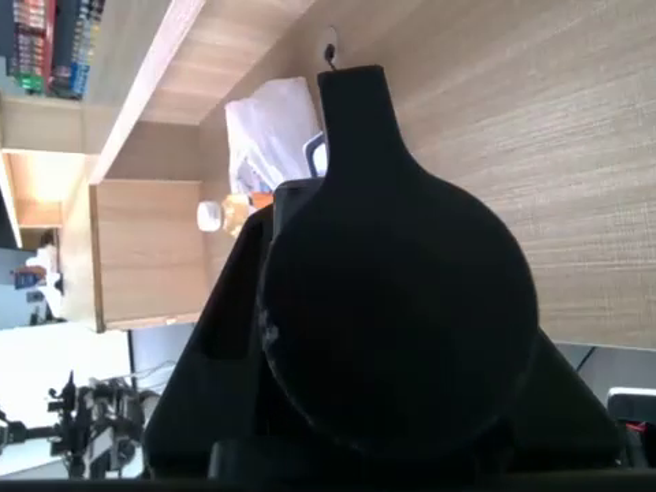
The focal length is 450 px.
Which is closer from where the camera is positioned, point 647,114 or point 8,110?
point 647,114

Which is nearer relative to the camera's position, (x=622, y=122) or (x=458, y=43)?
(x=622, y=122)

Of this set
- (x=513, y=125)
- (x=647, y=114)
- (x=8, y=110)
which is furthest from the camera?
(x=8, y=110)

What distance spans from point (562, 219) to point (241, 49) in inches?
22.78

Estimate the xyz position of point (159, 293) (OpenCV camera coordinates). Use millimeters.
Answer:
(-394, 110, 1022)

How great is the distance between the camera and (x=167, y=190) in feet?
3.425

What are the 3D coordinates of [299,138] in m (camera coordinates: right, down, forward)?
(-0.041, -0.152, 0.631)

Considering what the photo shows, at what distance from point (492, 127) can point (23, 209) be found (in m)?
1.826

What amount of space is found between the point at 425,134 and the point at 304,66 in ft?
1.009

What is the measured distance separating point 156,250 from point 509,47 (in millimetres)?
851

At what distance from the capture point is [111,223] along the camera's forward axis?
0.973 metres

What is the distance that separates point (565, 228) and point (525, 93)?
0.417 feet

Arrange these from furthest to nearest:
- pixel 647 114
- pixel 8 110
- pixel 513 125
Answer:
pixel 8 110
pixel 513 125
pixel 647 114

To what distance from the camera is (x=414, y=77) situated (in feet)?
1.702

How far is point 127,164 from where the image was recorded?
978mm

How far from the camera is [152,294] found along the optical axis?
1.014m

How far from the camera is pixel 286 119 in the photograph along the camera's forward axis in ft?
2.082

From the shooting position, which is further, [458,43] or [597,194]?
[458,43]

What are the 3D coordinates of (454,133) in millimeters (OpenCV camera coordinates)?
(131, -118, 472)

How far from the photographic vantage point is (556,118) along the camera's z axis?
1.263ft

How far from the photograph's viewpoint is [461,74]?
0.464m

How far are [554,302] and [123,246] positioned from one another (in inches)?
34.89

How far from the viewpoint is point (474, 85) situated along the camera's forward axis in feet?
1.477
